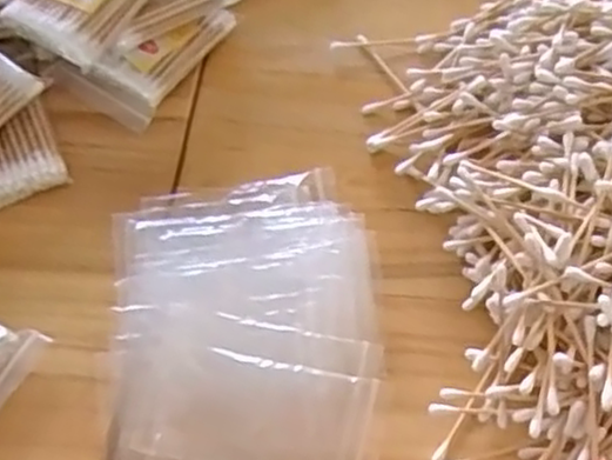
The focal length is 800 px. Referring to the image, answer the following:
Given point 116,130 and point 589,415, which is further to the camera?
point 116,130

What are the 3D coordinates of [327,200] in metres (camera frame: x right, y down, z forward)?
(0.011, -0.015, 0.413)

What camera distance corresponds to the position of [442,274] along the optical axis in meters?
0.394

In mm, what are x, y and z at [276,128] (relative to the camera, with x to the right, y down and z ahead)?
(-16, -56, 448)

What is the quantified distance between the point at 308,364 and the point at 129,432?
83mm

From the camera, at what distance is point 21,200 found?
0.423 meters

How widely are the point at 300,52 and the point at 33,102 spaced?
14.8cm

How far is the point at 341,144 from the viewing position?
439 millimetres

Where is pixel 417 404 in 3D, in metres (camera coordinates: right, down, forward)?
(0.050, 0.077, 0.352)

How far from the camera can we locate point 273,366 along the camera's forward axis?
0.354 metres

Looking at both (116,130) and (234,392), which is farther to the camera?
(116,130)

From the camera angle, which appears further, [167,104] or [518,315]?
[167,104]

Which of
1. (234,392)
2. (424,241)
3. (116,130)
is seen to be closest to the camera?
(234,392)

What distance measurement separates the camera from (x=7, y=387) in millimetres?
366

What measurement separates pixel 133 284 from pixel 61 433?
0.237ft

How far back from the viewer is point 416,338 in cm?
37.7

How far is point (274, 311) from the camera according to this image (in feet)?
1.207

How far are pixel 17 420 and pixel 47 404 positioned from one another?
1.4cm

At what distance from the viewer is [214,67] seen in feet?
1.530

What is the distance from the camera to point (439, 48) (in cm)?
45.8

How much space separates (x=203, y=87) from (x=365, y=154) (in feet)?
0.335

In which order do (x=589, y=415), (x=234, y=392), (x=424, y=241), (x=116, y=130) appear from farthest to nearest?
(x=116, y=130), (x=424, y=241), (x=234, y=392), (x=589, y=415)

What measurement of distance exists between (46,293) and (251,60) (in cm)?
17.2
